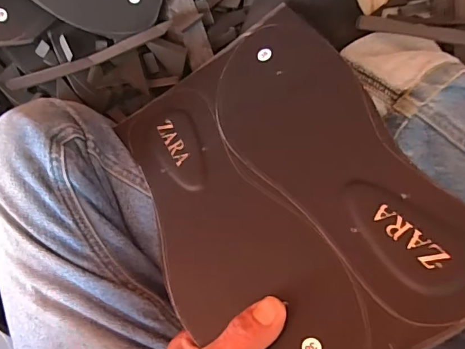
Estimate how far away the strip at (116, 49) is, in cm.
39.2
